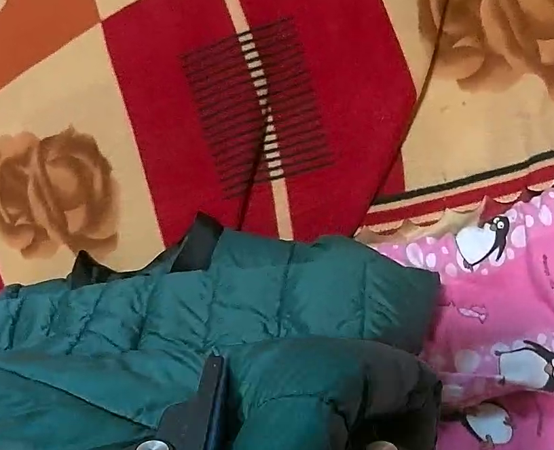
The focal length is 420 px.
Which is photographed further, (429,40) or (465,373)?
(429,40)

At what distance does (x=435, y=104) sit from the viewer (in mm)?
324

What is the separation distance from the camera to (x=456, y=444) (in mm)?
216

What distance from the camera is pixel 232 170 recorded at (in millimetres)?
365

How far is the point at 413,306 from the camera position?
244mm

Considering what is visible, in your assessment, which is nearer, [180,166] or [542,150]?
[542,150]

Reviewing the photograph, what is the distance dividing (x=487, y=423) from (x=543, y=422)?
0.04m

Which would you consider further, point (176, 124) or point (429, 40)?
point (176, 124)

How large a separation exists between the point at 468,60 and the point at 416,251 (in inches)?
6.83

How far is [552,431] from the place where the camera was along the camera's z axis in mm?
203

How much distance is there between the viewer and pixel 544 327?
247 millimetres

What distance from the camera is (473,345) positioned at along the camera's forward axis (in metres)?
0.26

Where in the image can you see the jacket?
[130,326]

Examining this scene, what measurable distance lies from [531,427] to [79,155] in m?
0.46

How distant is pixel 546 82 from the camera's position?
294 millimetres

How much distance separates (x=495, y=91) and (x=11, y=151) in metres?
0.50

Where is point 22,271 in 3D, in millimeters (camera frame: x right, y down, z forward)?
(-309, 51, 440)

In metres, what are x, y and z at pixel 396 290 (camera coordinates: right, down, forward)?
(0.072, 0.038, 0.244)
